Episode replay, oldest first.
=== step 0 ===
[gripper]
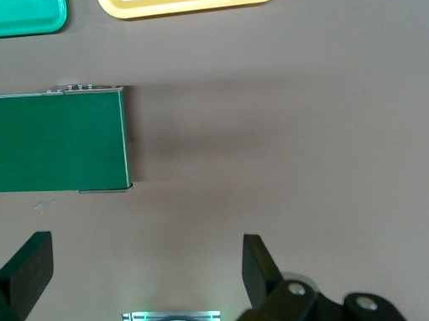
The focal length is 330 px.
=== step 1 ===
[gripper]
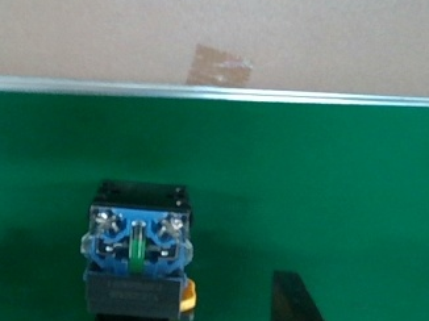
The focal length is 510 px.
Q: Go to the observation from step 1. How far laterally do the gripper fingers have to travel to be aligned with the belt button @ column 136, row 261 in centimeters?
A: right by 0.3
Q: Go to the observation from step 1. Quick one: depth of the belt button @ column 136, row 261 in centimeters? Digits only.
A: 14.8
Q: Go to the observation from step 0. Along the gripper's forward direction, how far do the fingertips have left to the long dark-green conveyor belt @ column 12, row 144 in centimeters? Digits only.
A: 31.6
